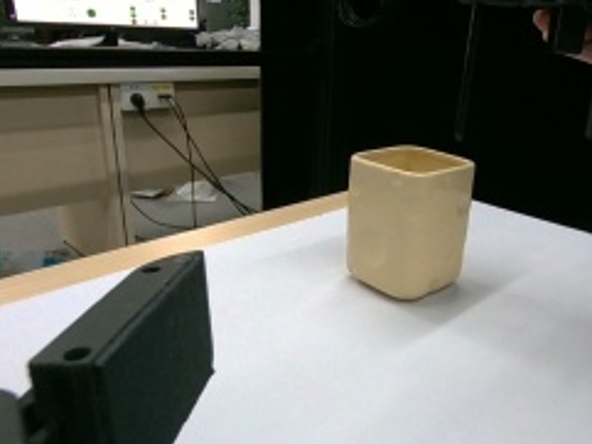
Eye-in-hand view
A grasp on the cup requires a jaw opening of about 0.100 m.
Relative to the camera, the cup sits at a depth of 0.406 m.
